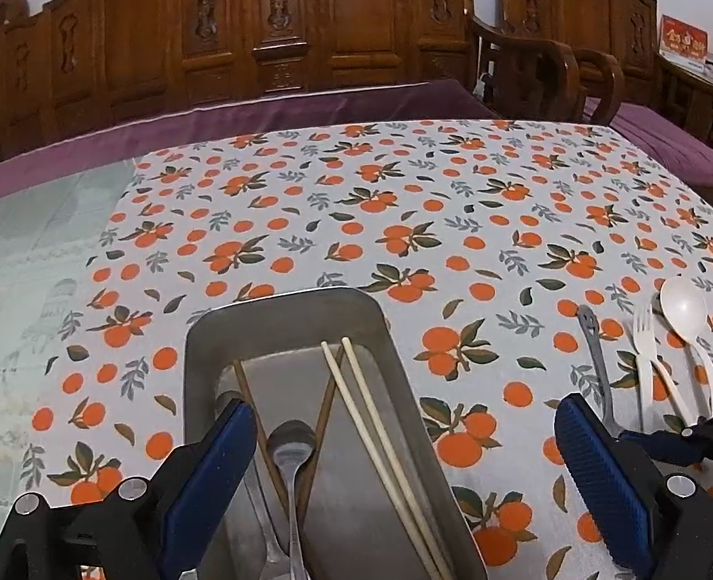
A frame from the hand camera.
Input: The point at (659, 349) is how far from the camera?
Options: 46.1 centimetres | 28.0 centimetres | 10.3 centimetres | 17.0 centimetres
Output: 28.0 centimetres
Input: Identify the one closer to the camera: the point at (132, 411) or the point at (465, 232).
Options: the point at (132, 411) | the point at (465, 232)
Output: the point at (132, 411)
Input: How much extra distance from the camera does the point at (260, 182) have compared with the point at (425, 329)?
Options: 41.0 centimetres | 17.6 centimetres | 11.5 centimetres | 26.8 centimetres
Output: 17.6 centimetres
Input: Which object lies further away from the lens, the point at (525, 525) or the point at (198, 12)?
Options: the point at (198, 12) | the point at (525, 525)
Output: the point at (198, 12)
